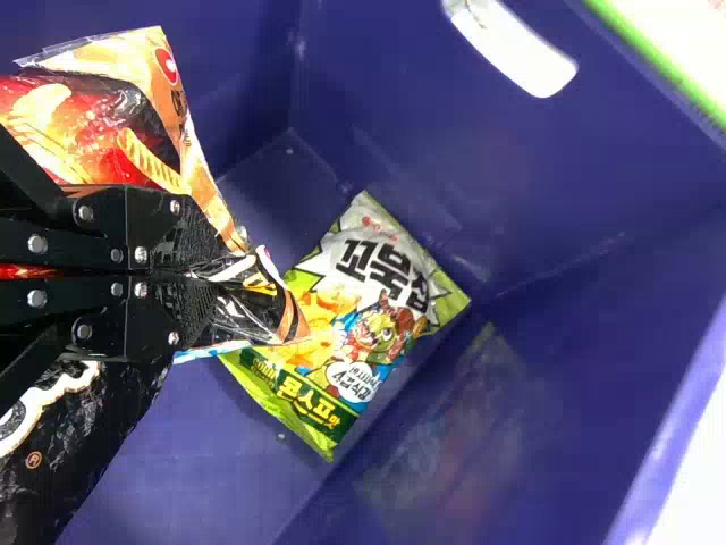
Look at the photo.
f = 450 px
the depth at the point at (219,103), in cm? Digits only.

34.7

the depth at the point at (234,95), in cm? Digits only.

35.3

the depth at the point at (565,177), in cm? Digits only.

27.8

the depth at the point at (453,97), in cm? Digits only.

29.2

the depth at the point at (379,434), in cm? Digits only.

35.5

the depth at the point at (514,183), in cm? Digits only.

30.8

